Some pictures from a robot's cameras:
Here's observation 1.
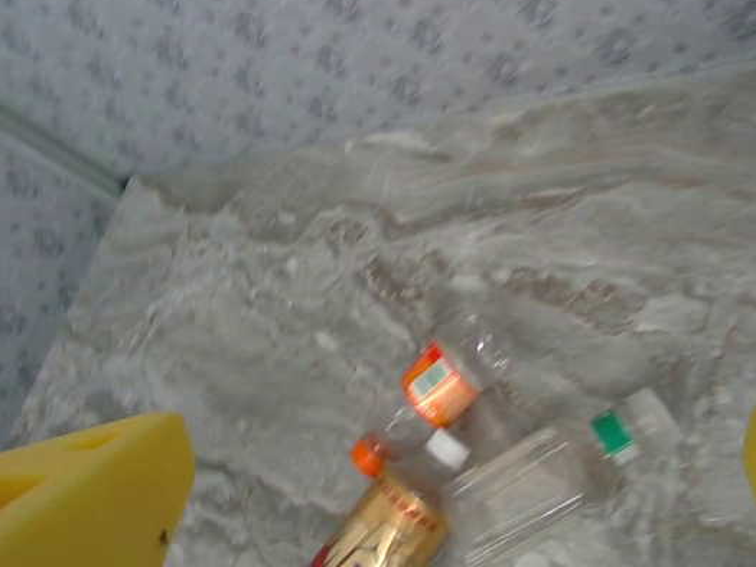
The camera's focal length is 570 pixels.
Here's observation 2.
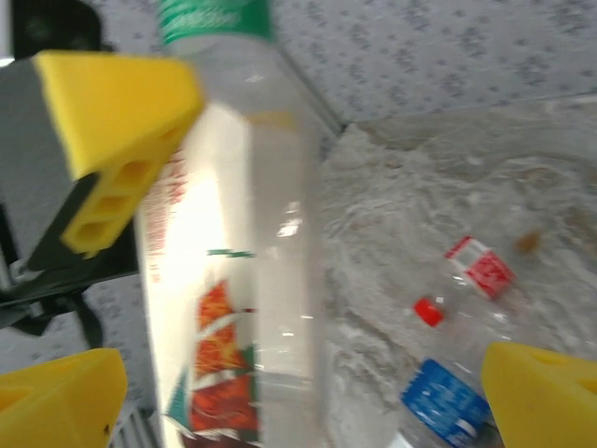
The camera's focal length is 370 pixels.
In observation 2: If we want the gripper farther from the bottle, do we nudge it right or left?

left

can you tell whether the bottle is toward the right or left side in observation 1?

right

